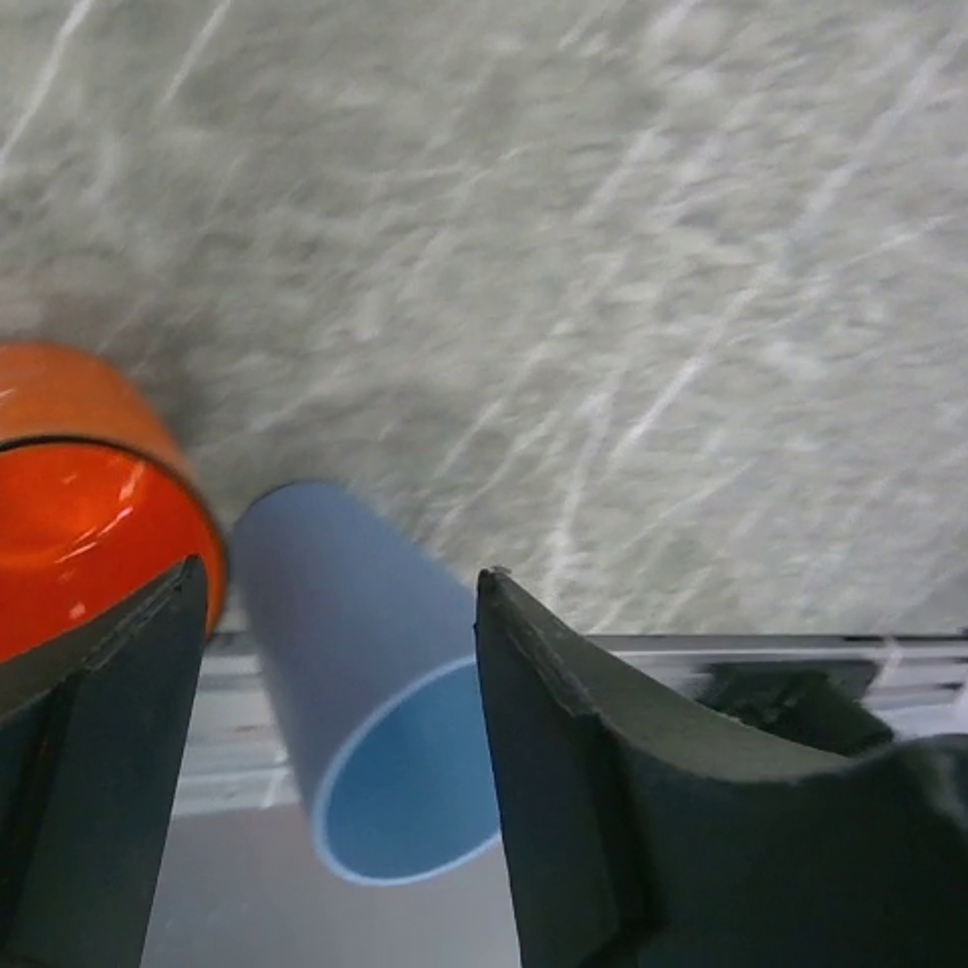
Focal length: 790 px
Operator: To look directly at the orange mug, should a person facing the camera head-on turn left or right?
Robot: right
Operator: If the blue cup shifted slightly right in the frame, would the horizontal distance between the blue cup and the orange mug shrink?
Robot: no
